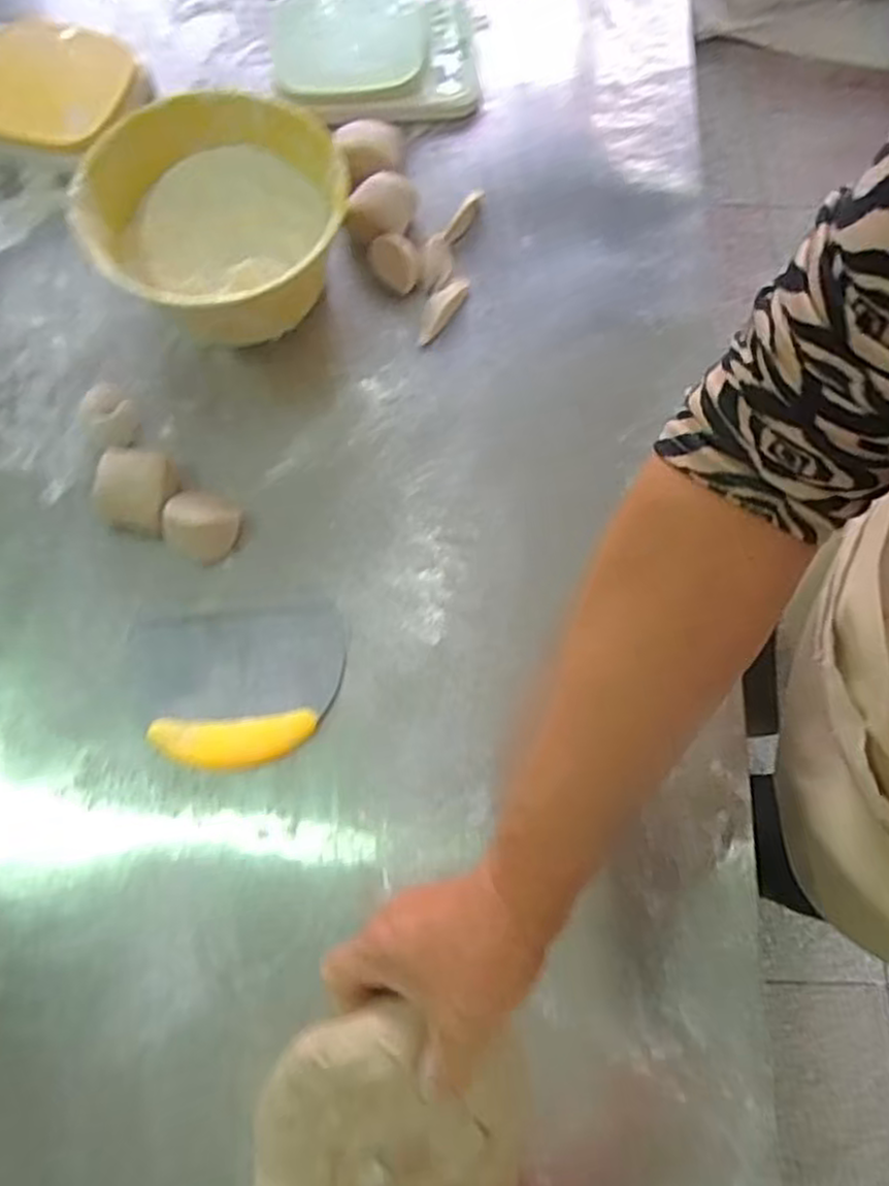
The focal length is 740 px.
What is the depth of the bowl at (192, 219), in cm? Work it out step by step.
Edge pixels: (68, 215), (345, 215)
True size: about 22.8 cm
Size in pixels = 345 - 68 = 277 px
Distance from the camera = focal length * true size / size in pixels = 740 * 22.8 / 277 = 60.9 cm
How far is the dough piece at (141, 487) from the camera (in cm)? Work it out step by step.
Edge pixels: (139, 447), (139, 535)
True size: about 6.8 cm
Size in pixels = 535 - 447 = 88 px
Distance from the camera = focal length * true size / size in pixels = 740 * 6.8 / 88 = 57.2 cm
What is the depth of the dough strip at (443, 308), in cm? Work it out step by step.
Edge pixels: (467, 279), (418, 344)
True size: about 7.1 cm
Size in pixels = sqrt((467 - 418)^2 + (344 - 279)^2) = 81 px
Distance from the camera = focal length * true size / size in pixels = 740 * 7.1 / 81 = 64.9 cm
